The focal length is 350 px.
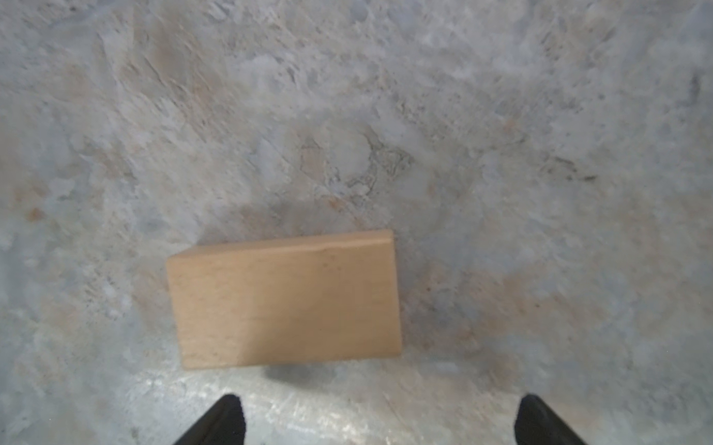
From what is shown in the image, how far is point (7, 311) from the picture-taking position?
0.119m

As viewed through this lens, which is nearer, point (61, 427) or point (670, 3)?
point (670, 3)

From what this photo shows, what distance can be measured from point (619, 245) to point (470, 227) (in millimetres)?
43

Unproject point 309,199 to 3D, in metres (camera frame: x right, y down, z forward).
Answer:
(-0.013, -0.006, 0.103)

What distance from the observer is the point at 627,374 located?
9.8 cm

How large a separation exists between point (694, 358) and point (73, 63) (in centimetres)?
19.7

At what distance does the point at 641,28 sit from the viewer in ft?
0.279

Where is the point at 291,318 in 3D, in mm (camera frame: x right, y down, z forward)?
(-17, 24, 94)

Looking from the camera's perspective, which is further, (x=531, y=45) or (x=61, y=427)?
(x=61, y=427)

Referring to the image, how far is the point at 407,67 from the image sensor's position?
0.094 m

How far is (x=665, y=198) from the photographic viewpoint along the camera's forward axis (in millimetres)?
90

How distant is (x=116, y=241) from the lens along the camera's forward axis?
0.111 meters

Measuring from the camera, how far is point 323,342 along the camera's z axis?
93 millimetres

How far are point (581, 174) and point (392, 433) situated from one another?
0.092 metres

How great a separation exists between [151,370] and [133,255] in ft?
0.115

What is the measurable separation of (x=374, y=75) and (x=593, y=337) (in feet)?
0.314

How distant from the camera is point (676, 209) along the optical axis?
0.090 m

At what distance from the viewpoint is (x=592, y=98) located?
8.9 centimetres

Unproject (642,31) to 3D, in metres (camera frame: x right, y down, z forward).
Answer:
(0.076, -0.047, 0.085)

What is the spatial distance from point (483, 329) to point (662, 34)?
8.9 cm

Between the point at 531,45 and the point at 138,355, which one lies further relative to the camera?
the point at 138,355
